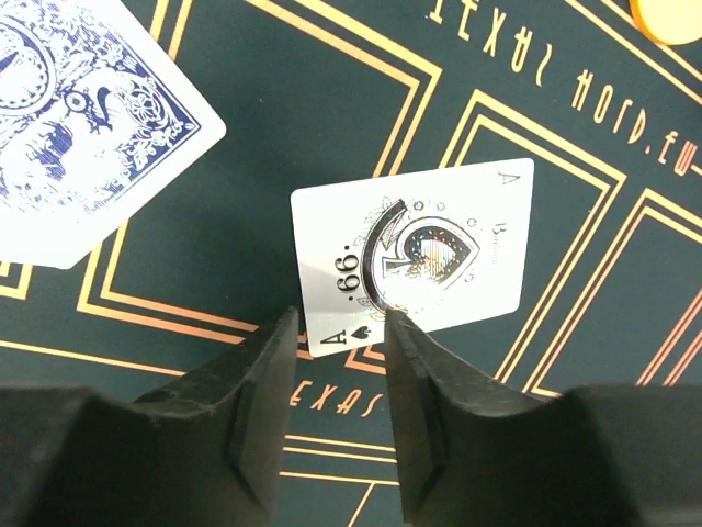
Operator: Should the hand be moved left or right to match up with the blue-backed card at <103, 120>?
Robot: Left
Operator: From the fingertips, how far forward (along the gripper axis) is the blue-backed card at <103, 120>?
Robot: 0.7 inches
